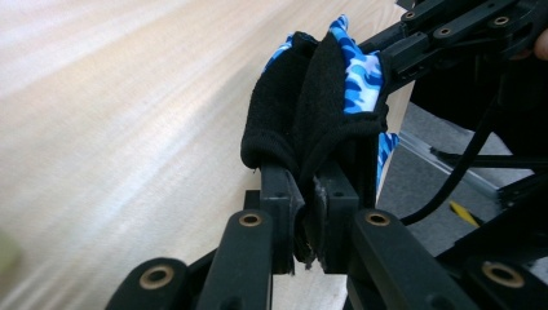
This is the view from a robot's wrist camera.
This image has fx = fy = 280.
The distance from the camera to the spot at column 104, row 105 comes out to 0.149 meters.
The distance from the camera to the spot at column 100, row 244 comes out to 0.115 meters.
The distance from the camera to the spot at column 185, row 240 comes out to 0.126 meters.
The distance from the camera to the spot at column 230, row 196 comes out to 0.144 meters.
